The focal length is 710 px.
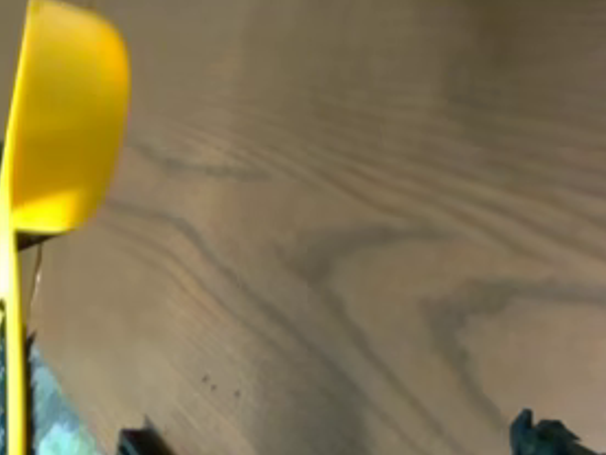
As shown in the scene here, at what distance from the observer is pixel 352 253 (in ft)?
1.17

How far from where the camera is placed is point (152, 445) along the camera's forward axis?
492 mm

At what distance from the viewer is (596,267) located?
25.6 centimetres

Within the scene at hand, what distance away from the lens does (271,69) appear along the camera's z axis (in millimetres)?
443

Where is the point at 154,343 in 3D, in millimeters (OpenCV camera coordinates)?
(-110, 87, 519)

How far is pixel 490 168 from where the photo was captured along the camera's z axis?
29.7 cm

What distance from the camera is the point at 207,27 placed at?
20.70 inches

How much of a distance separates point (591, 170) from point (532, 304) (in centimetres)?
5.0

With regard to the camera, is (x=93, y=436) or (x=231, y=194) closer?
(x=231, y=194)

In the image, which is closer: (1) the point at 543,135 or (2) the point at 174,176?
(1) the point at 543,135

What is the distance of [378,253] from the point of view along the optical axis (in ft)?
1.12

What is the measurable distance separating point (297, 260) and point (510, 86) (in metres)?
0.14

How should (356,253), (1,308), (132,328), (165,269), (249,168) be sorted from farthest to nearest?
(132,328) > (165,269) > (249,168) > (356,253) > (1,308)

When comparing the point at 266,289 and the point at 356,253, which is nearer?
the point at 356,253

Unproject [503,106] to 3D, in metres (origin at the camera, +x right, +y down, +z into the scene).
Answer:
(0.075, -0.046, 0.297)

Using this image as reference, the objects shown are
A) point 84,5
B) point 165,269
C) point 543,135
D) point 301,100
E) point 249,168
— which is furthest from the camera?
point 84,5

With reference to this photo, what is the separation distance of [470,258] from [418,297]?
0.102 ft

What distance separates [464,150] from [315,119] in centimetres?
10.8

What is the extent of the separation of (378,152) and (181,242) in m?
0.20

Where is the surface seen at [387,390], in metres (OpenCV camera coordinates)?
(0.036, 0.071, 0.323)

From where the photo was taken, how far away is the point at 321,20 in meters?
0.41

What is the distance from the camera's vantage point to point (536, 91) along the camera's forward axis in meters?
0.29

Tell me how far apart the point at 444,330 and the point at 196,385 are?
8.30 inches
